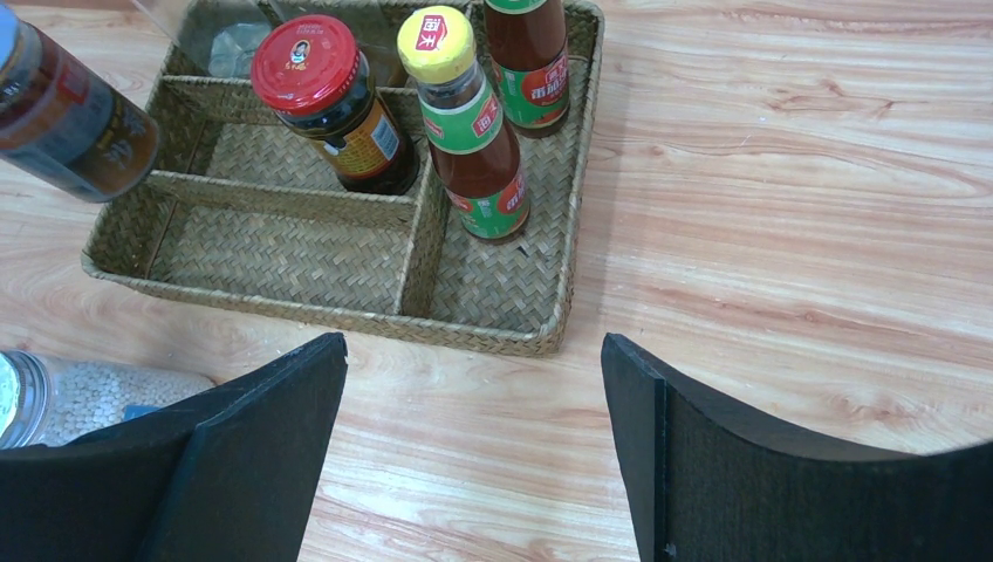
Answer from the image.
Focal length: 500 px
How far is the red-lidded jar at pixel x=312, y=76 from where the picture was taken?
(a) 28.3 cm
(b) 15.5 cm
a
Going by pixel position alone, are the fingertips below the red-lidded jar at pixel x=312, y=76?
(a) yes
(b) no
a
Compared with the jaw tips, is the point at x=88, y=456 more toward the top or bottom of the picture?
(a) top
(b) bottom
b
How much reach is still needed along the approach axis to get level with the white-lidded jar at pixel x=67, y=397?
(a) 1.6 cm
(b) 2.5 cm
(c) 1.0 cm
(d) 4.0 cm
d
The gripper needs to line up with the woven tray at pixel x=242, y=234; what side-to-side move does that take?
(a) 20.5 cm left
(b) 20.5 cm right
a
